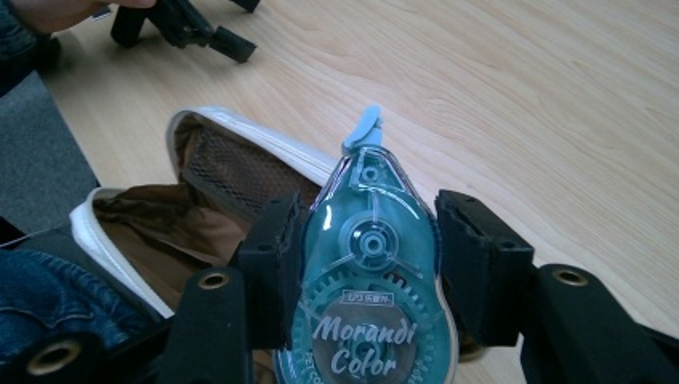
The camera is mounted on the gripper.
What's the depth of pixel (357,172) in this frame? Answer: 8.6 centimetres
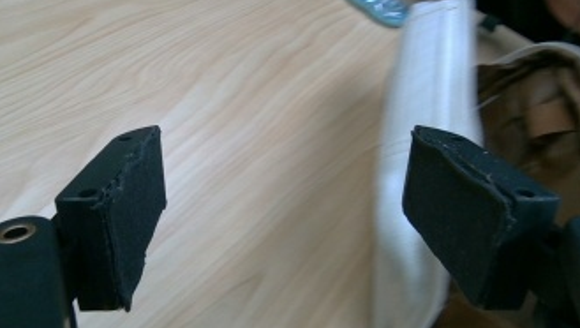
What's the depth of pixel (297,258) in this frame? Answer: 21.9 centimetres
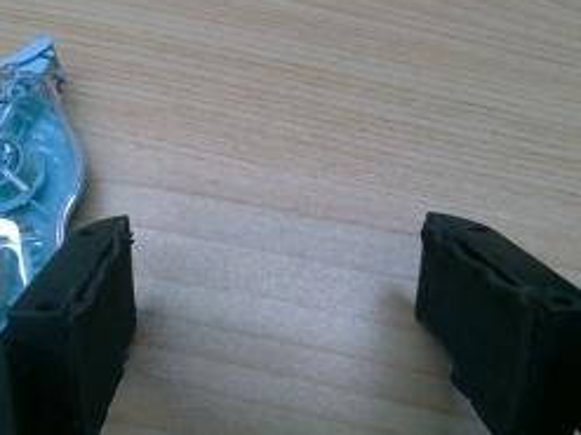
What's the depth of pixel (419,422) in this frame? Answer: 10.2 centimetres
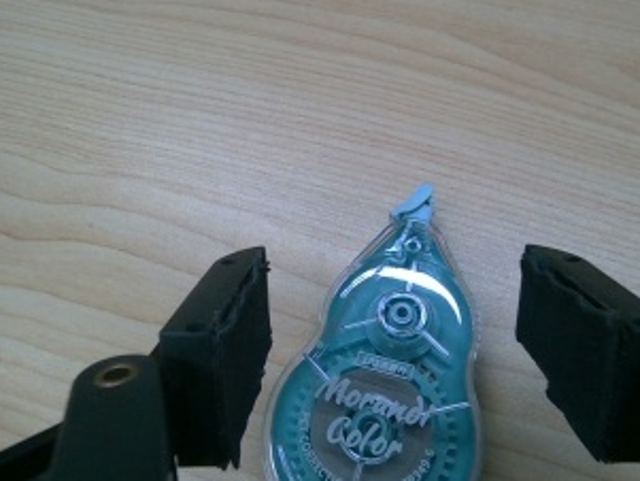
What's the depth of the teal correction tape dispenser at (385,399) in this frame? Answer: 10.6 centimetres
